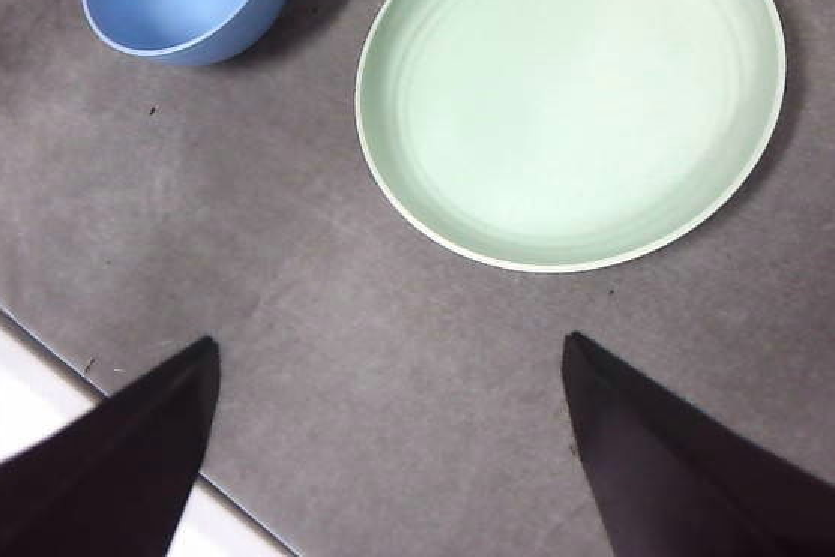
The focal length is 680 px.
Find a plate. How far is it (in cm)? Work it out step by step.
Position in the image: (569, 84)
Endpoints: (358, 81), (783, 81)
Size in pixels = 783 − 358 = 425 px
True size ≈ 20.1 cm
Distance = focal length × true size / size in pixels = 680 × 20.1 / 425 = 32.2 cm
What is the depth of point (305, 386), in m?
0.347
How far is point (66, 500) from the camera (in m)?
0.075
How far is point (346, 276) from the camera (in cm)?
35.9
